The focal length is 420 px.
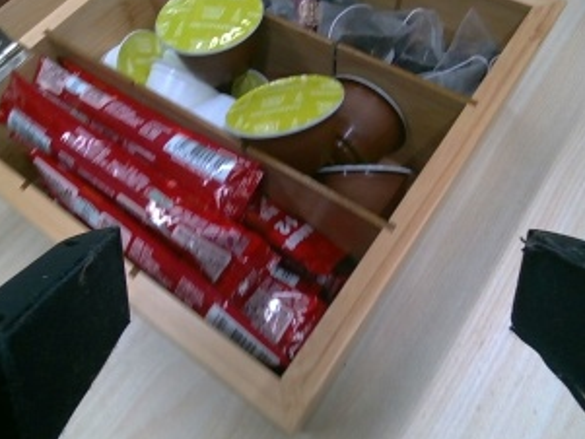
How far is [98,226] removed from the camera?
0.174m

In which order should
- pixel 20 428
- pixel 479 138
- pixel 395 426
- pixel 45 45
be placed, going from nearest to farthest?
pixel 20 428 → pixel 479 138 → pixel 395 426 → pixel 45 45

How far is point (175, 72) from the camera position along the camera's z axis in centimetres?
22.5

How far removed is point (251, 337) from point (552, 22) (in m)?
0.197

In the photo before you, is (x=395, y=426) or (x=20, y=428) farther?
(x=395, y=426)

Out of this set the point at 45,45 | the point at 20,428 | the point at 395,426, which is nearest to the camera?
the point at 20,428

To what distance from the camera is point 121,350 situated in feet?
0.723

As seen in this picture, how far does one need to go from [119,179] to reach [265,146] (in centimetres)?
6.2

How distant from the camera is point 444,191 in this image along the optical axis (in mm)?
165

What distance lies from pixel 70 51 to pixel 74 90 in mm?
26

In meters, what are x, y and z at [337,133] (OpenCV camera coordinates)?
(0.021, -0.042, 0.203)

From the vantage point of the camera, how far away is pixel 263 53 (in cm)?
23.6

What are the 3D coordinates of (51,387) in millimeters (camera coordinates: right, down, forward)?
(-38, 27, 65)

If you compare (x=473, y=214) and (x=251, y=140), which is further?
(x=473, y=214)

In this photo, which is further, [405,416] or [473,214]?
[473,214]

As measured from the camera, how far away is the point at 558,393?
19.8 centimetres

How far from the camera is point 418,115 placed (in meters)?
0.204

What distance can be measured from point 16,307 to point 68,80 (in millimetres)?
186

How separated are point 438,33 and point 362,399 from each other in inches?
7.77

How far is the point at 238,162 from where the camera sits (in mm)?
179

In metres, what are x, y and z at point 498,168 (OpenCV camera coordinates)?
(0.122, -0.031, 0.252)

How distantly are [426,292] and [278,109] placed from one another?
0.402 ft

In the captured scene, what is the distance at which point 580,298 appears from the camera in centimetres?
7.5
